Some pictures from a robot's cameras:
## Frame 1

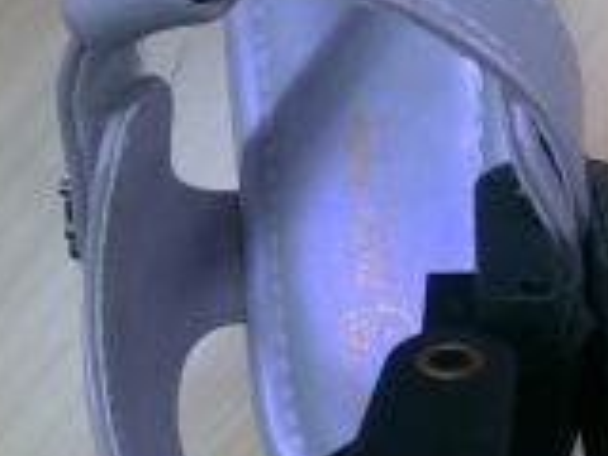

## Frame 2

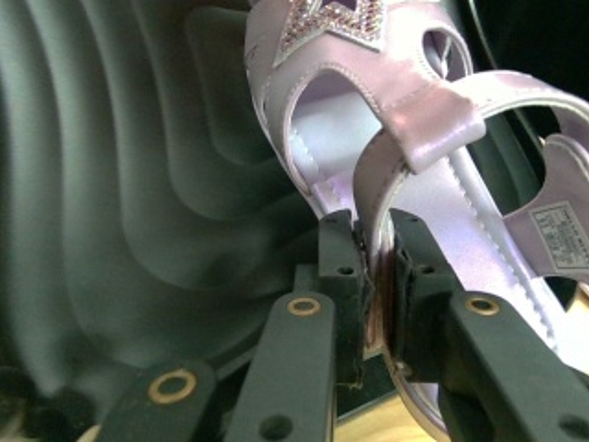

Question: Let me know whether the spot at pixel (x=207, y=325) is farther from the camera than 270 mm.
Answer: no

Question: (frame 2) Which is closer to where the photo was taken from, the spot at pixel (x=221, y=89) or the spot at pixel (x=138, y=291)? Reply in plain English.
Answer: The spot at pixel (x=138, y=291) is closer to the camera.

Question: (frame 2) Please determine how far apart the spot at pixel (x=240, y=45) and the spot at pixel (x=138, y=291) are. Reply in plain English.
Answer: Roughly 122 mm.

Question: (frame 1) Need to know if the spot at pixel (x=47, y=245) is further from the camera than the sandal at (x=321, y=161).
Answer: yes

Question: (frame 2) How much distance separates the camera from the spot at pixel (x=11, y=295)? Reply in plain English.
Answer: Roughly 137 mm from the viewpoint.

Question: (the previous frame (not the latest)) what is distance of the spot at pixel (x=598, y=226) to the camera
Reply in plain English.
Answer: Roughly 90 mm from the viewpoint.

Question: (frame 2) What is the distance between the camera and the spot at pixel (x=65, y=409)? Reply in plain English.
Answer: That's 130 mm.

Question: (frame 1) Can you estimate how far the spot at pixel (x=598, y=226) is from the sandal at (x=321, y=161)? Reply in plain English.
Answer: I'd say 71 mm.

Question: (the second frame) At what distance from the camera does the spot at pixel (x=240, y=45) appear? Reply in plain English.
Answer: The spot at pixel (x=240, y=45) sits about 193 mm away.

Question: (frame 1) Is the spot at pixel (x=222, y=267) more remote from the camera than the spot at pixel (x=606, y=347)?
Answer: yes

